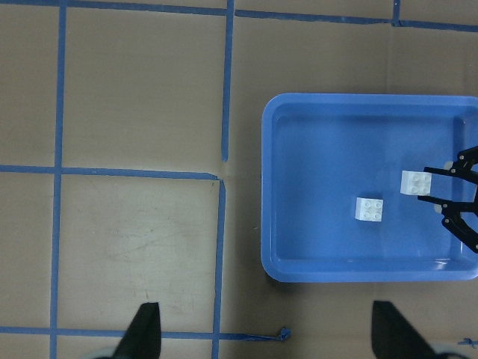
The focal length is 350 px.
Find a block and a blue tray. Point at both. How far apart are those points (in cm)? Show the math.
Block: pixel (369, 209), depth ≈ 49.9 cm
Blue tray: pixel (336, 149), depth ≈ 51.6 cm
Difference across the image ≈ 9.8 cm
Depth difference = 51.6 - 49.9 = 1.7 cm
Distance = sqrt(difference across the image^2 + depth difference^2) = sqrt(9.8^2 + 1.7^2) = 9.9 cm
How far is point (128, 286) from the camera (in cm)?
51.4
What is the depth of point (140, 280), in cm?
51.4
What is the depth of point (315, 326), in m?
0.53
